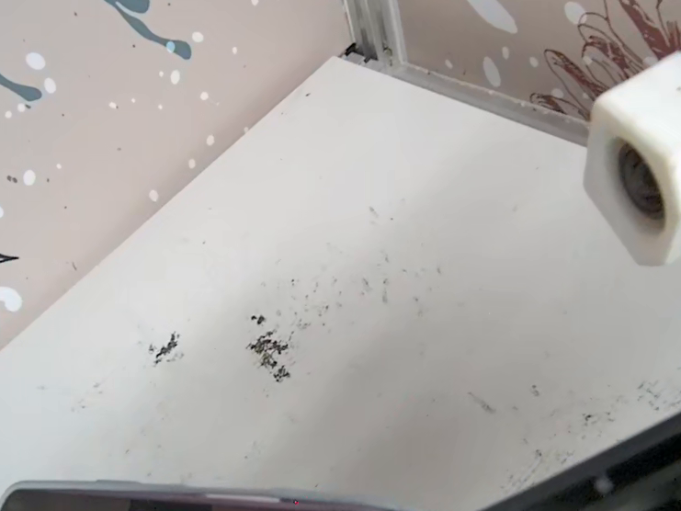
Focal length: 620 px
Is the spot at (414, 397) less than 20 centimetres away from where the picture was taken? (yes/no)
Answer:
no
Now find how far the spot at (363, 403) is from the spot at (414, 397). (Unit: centimeters)
Answer:
3.4 centimetres
Which is at a greater distance from the camera, the spot at (60, 136) or the spot at (37, 444)?
Answer:
the spot at (60, 136)
Estimate how far from the lens the spot at (363, 403) is. (Unit: centimeters)
Answer:
41.4 centimetres
Say the depth of the spot at (137, 330). (Unit: centimeters)
Answer:
51.3 centimetres
Please tell me the depth of the spot at (343, 153) as seen from the camera. (Unit: centimeters)
Answer:
59.2 centimetres
camera to the spot at (445, 242) distance pls
(Unit: centimeters)
Answer:
49.1 centimetres
